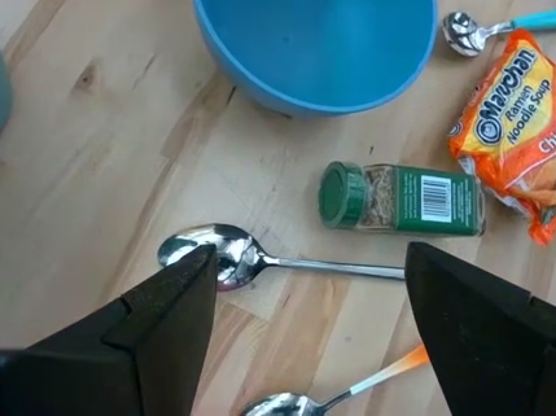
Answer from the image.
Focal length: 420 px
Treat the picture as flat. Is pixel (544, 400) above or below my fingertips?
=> below
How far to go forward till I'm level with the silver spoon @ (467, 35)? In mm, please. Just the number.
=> 260
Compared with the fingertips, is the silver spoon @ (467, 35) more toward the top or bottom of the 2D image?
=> top
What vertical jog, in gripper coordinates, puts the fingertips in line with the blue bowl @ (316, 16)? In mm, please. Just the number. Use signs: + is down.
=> -68
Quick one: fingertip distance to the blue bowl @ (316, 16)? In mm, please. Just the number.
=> 239
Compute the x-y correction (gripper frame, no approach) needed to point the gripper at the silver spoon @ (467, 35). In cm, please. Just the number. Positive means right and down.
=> (14, -5)
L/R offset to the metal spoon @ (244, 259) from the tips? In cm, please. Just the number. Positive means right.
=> -3
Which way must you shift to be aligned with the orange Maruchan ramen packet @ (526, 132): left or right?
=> right
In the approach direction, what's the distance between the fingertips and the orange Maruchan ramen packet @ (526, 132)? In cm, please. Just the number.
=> 21
